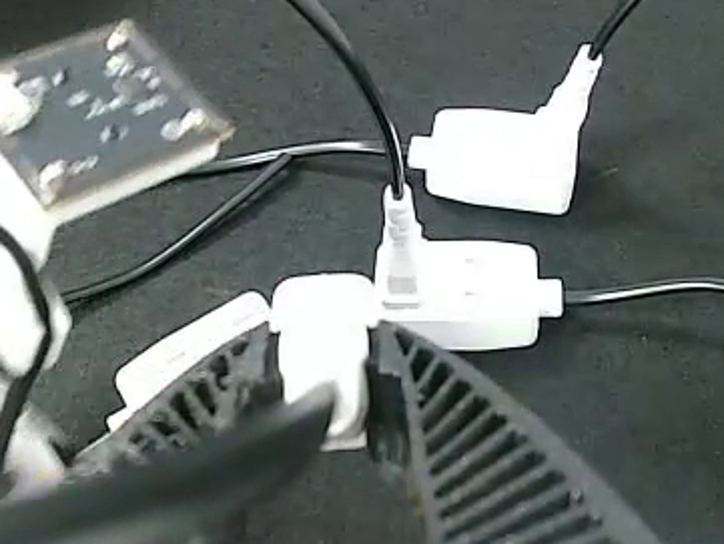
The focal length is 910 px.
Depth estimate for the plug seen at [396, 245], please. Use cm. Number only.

26.2

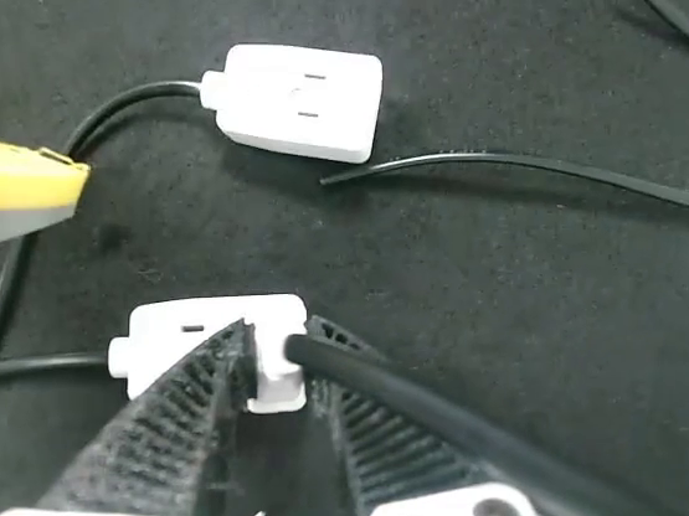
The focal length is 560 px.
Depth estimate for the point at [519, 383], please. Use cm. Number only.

17.4

